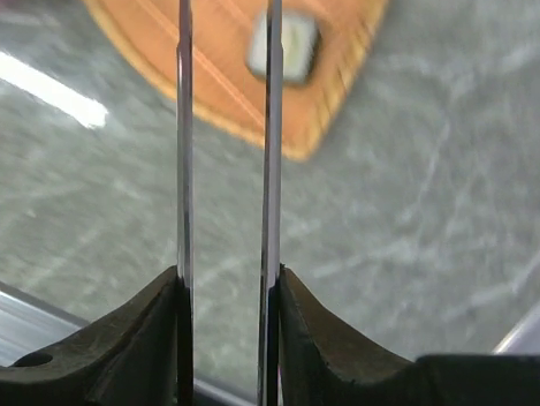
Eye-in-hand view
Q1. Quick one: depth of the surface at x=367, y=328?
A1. 41.0 cm

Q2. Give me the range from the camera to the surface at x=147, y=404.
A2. 9.4 cm

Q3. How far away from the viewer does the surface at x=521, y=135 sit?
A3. 35.9 cm

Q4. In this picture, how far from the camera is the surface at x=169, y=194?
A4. 35.8 cm

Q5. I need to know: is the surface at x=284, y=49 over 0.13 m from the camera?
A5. yes

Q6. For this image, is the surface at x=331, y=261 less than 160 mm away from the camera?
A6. no

